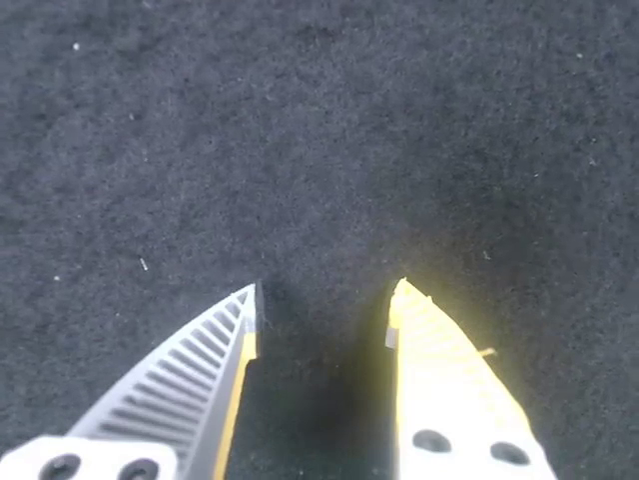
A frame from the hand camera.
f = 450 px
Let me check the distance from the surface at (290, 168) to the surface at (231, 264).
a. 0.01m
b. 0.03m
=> b. 0.03m
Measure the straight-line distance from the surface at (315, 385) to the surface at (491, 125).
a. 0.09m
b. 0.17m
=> a. 0.09m
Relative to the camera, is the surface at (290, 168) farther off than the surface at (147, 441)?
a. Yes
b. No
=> a. Yes
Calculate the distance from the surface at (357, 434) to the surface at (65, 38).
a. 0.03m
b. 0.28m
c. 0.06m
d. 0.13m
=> d. 0.13m
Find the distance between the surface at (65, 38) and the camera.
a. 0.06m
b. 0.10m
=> b. 0.10m
